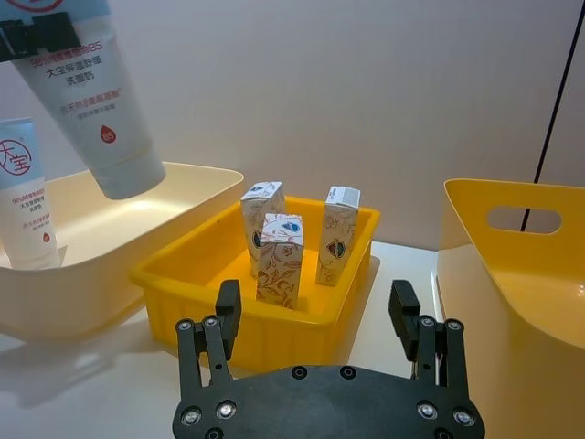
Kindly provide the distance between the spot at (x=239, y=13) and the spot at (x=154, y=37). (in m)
0.150 metres

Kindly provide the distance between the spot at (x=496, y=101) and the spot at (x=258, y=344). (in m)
0.382 metres

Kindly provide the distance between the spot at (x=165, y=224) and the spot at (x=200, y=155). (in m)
0.243 metres

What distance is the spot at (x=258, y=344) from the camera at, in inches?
10.7 inches

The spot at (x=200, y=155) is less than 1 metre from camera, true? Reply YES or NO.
YES

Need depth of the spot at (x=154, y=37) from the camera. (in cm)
54.4 centimetres

